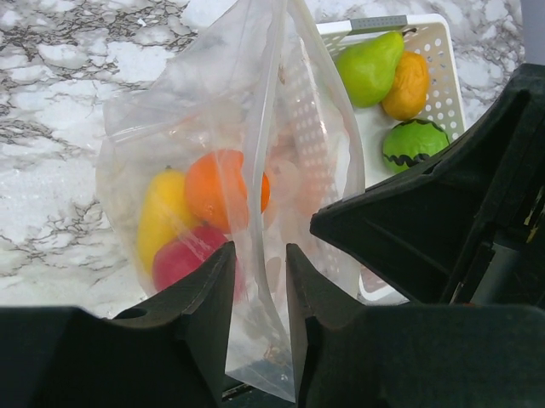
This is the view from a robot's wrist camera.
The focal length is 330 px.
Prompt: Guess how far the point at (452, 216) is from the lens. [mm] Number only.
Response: 135

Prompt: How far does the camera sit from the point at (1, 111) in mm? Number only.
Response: 299

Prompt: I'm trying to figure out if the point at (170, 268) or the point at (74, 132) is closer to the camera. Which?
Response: point at (170, 268)

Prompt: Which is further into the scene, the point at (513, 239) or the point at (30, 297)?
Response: point at (30, 297)

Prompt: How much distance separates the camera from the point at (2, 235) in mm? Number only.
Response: 302

